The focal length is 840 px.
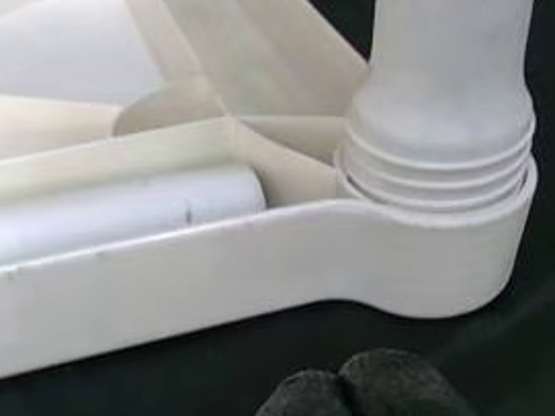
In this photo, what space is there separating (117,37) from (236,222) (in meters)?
0.187

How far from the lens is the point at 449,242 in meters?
0.245

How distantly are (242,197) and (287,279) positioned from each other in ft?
0.097

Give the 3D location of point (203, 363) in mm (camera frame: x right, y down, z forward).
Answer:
(-22, 46, 246)

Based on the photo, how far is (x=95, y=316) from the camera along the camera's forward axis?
0.790ft

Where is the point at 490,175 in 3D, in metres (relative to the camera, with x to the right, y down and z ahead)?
(0.060, -0.009, 0.239)

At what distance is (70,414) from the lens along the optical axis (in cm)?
23.5

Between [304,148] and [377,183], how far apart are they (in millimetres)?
40

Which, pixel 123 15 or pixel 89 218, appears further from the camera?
pixel 123 15

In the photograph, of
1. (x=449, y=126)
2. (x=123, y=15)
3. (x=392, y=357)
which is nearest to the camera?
(x=392, y=357)

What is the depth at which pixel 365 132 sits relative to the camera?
24.2 cm

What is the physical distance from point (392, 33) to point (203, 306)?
95 millimetres

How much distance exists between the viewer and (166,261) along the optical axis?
0.237m

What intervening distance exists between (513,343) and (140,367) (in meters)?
0.115

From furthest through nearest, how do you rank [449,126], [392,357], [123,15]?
1. [123,15]
2. [449,126]
3. [392,357]

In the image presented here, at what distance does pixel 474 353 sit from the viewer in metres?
0.251

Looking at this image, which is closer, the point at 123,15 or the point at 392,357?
the point at 392,357

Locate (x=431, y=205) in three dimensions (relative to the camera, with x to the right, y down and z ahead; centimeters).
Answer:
(4.4, 0.0, 24.0)

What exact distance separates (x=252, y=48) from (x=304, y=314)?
0.168 meters

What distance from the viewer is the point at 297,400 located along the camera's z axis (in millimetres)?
81

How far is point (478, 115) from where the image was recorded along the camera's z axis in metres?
0.231

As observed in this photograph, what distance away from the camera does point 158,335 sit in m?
0.251
